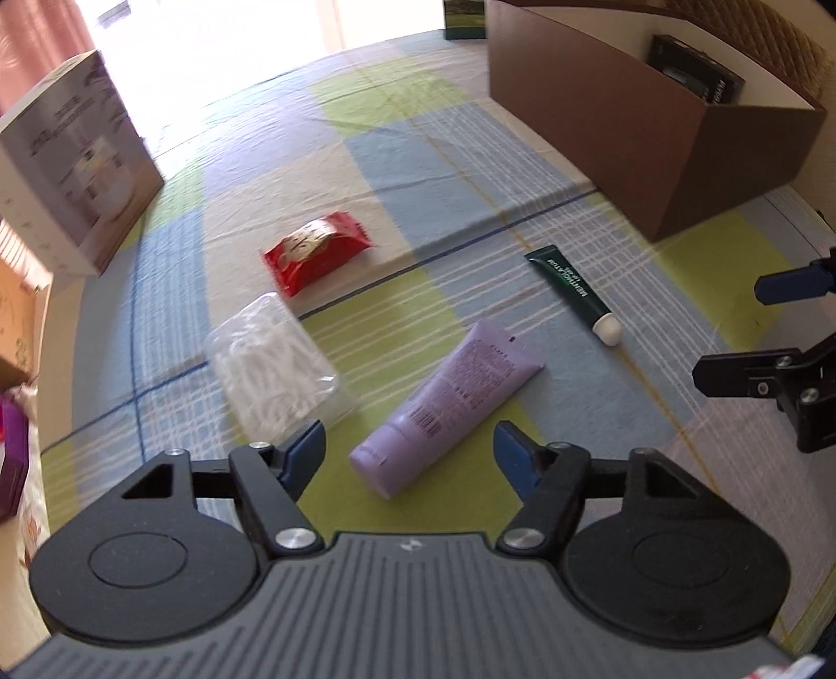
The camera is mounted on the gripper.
> In normalised coordinates running from -1 at the right edge to +1 at the left edge, is the dark green tube seen at <547, 260>'s horizontal coordinate positive or negative?
negative
> A card covers exactly one half of the image, right or left. Which half must it be if the dark green tube seen at <547, 260> is hidden?
right
> From the camera's view, the red packet seen at <317, 248> is on which side of the lilac tube seen at <489, 366>: left or right?
left
